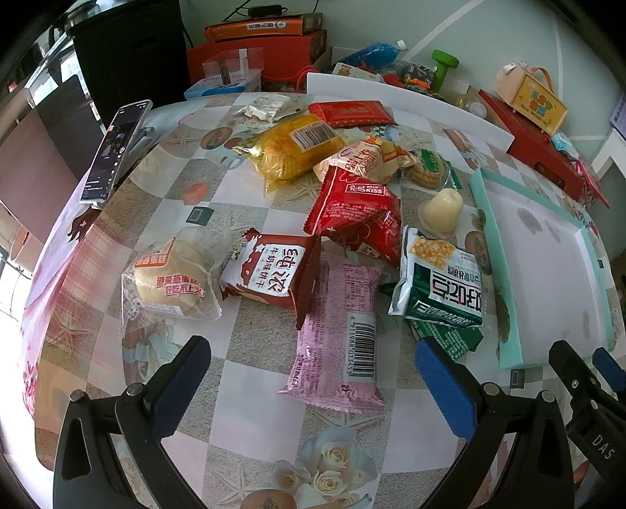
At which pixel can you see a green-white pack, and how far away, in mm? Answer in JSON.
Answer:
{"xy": [442, 284], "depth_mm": 129}

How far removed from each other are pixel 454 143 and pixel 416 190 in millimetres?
152

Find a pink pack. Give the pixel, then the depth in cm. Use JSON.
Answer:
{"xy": [339, 337], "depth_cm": 13.0}

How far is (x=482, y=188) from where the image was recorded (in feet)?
0.678

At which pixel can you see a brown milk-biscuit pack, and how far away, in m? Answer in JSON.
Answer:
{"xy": [274, 272], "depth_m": 0.136}

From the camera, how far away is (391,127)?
279 mm

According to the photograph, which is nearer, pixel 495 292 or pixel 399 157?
pixel 495 292

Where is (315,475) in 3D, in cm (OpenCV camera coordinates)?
(0.3, 13.9, 11.8)

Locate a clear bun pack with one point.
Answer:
(172, 282)

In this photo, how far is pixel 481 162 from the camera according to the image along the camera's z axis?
10.51 inches

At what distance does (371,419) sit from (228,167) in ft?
0.872

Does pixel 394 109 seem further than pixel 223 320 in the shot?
Yes

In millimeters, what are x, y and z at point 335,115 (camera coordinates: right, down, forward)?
(31, -201, 267)

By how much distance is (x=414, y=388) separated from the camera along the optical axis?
0.147 meters

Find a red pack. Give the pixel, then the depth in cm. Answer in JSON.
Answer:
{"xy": [356, 213], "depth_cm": 15.1}

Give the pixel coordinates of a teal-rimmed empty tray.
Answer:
[544,274]

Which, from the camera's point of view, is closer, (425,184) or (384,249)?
(384,249)

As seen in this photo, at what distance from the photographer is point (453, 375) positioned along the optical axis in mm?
71

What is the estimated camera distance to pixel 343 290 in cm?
14.3

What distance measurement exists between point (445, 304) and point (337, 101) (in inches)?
12.97

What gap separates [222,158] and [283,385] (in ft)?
0.781

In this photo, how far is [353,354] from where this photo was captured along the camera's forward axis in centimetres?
12.7

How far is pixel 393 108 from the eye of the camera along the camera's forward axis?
30.4 centimetres
